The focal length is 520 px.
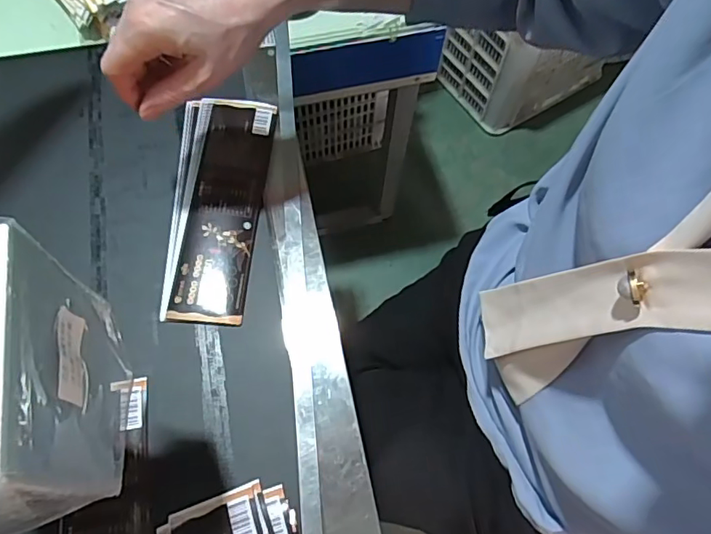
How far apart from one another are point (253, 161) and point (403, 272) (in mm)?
730

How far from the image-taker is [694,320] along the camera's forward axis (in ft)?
0.843

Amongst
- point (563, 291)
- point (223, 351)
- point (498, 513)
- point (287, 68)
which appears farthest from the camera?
point (287, 68)

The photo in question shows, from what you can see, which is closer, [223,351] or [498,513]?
[223,351]

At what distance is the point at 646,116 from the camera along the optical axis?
27.8cm

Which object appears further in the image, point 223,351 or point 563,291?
point 223,351

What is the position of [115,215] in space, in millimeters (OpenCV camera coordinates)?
(-223, -48, 488)

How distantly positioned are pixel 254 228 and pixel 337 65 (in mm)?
366

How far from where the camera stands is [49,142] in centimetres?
52.4

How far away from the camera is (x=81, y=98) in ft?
1.756

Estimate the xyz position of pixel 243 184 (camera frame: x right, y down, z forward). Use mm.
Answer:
(-107, -79, 501)

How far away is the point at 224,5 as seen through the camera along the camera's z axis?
359 millimetres

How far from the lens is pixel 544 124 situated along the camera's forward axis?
137.2 centimetres

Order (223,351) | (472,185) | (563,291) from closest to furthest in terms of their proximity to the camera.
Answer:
(563,291) < (223,351) < (472,185)

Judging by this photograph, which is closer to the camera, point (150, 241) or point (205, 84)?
point (205, 84)

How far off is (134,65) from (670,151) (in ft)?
1.130

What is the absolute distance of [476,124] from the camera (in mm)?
1384

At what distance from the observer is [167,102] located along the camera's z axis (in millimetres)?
394

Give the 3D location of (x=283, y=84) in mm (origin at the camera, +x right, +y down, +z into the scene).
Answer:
(-80, -201, 580)

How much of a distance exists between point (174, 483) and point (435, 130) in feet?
3.847

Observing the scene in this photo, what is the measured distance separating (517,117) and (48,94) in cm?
111.4

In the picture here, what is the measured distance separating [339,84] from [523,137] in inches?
28.90

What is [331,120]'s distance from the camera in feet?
3.969
